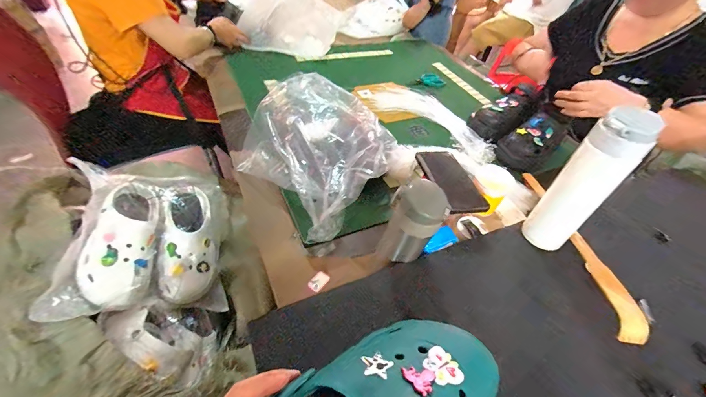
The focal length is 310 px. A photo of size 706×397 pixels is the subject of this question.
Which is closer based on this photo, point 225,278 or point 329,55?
point 225,278

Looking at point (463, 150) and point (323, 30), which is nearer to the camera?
point (463, 150)

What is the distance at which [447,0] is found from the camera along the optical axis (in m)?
1.357

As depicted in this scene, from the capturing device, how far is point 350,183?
22.57 inches

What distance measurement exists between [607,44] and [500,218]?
2.267 ft

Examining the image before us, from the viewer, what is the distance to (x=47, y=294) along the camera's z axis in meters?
0.490

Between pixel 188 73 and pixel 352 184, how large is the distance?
0.781 m

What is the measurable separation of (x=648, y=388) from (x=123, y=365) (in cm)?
71.3

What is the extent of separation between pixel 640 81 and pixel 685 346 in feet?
2.517

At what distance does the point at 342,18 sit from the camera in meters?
1.333

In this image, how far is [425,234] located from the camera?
1.369 ft

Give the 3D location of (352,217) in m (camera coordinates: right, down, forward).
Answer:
(-0.002, 0.035, 0.586)

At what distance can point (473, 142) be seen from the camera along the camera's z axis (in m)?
0.844

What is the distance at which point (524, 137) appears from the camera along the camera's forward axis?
0.800 metres

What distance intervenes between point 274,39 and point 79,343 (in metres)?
1.045

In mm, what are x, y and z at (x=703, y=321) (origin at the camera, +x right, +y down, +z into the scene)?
(504, 178, 445)

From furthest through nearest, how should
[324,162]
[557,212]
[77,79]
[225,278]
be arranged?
[77,79], [225,278], [324,162], [557,212]

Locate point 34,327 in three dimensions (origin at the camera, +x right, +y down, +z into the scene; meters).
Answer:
(-0.477, 0.194, 0.463)

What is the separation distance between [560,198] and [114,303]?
2.435 ft

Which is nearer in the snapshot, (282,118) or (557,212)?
(557,212)

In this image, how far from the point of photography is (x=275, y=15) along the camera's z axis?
1.119 metres

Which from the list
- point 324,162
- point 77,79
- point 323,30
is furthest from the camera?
point 323,30

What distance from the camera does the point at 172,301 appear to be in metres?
0.611
